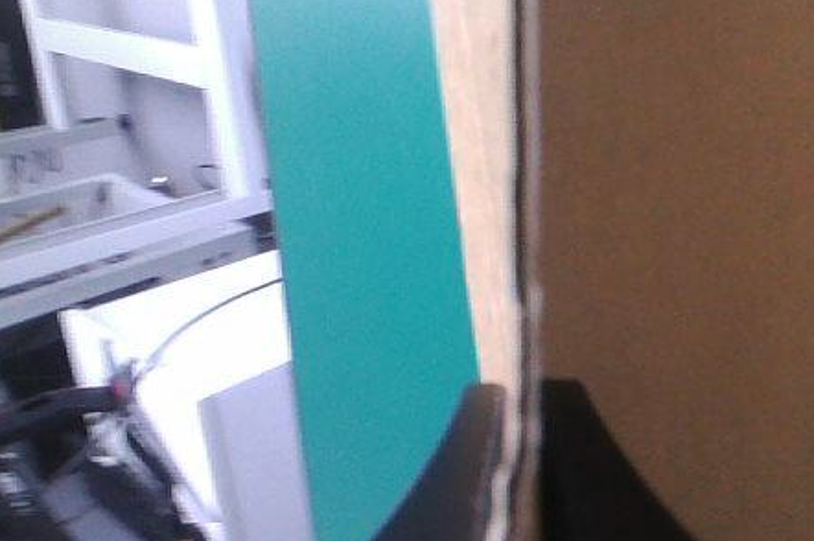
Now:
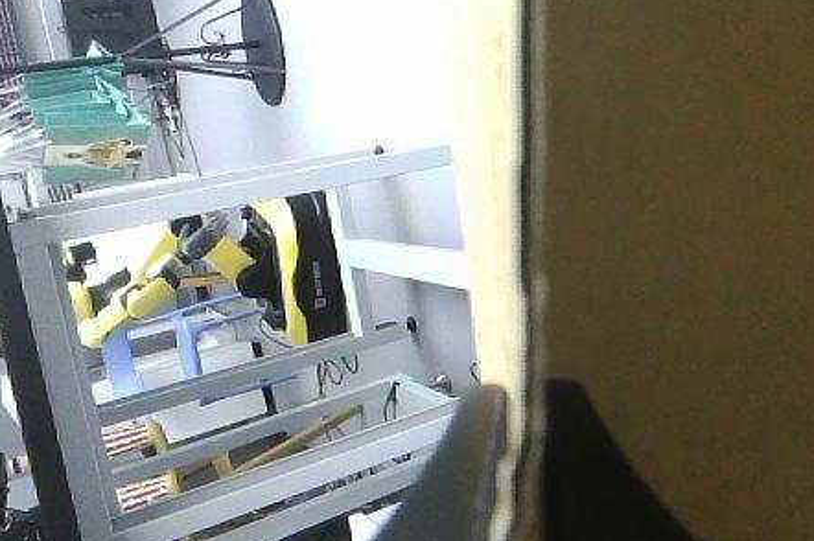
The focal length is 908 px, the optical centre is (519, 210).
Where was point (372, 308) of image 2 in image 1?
[75, 99]
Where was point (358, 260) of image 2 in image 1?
[55, 43]
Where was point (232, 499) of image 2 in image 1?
out of view
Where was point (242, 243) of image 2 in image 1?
out of view
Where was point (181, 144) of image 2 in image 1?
out of view
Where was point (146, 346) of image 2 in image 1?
out of view
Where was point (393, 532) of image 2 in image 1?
on the gripper
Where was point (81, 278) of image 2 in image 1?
out of view
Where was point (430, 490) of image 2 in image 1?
on the gripper
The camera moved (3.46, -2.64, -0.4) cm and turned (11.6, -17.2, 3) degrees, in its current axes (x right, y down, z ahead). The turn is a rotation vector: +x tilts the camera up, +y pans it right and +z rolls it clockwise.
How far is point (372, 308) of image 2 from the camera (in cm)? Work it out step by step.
In image 1: (75, 99)
Lens distortion: small
Corrected for the turn = (75, 99) rotated by (-11.6, 17.2, -3) degrees = (379, 301)
Disparity in x = 379 − 372 = 7 px, too small to triangulate
Depth ≈ 346.3 cm
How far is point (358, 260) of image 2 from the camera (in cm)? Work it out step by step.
In image 1: (55, 43)
Lens distortion: small
Corrected for the turn = (55, 43) rotated by (-11.6, 17.2, -3) degrees = (363, 252)
Disparity in y = 252 − 260 = -8 px, too small to triangulate
Depth ≈ 337.1 cm
